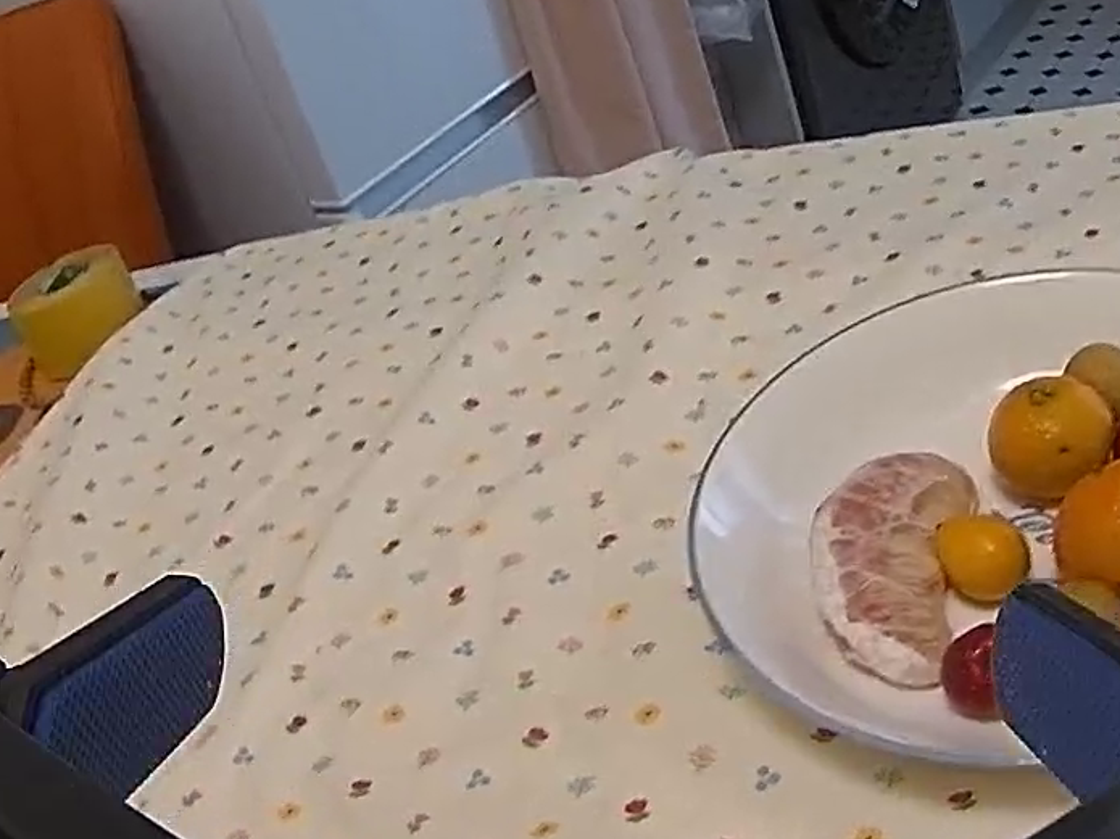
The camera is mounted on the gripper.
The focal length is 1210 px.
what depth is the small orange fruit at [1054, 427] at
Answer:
Estimated at 13.4 in.
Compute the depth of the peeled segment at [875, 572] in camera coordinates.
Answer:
Its depth is about 13.0 in.
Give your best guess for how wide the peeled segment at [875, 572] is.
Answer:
Probably around 1.5 in.
